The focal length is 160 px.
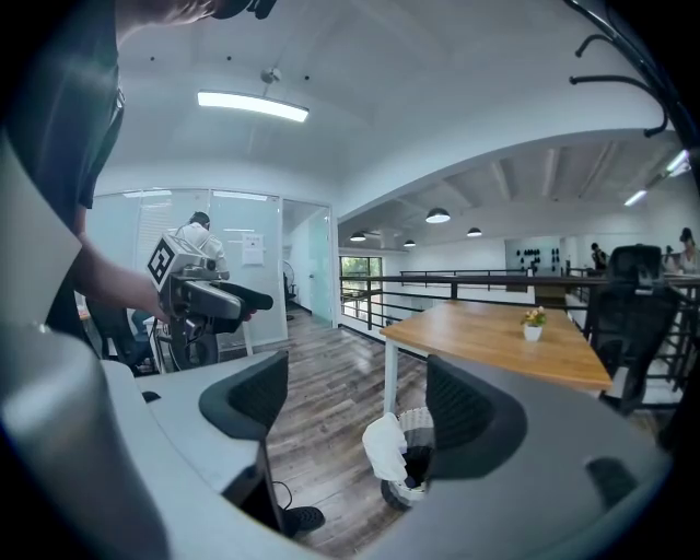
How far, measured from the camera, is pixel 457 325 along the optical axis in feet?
2.687

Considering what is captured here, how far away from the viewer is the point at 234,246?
2.000 meters

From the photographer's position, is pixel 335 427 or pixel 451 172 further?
pixel 451 172

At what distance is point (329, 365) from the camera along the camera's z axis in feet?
5.719

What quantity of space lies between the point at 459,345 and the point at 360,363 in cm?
140.5

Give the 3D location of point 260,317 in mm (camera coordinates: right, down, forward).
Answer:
(-1365, 606, 2251)

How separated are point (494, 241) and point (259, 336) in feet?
23.040

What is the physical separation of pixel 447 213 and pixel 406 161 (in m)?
1.766

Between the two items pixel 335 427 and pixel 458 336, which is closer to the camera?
pixel 458 336

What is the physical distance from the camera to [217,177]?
5.738ft

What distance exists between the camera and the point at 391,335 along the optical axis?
80.9cm

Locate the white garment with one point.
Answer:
[386, 445]

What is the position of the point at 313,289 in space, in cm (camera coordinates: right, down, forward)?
(-86.5, 26.8, 361.7)

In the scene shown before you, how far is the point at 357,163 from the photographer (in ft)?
8.263

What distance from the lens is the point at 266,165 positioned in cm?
214.7

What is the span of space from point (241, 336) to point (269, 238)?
59.52 inches

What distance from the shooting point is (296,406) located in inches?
43.64

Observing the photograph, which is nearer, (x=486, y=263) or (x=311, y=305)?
(x=311, y=305)
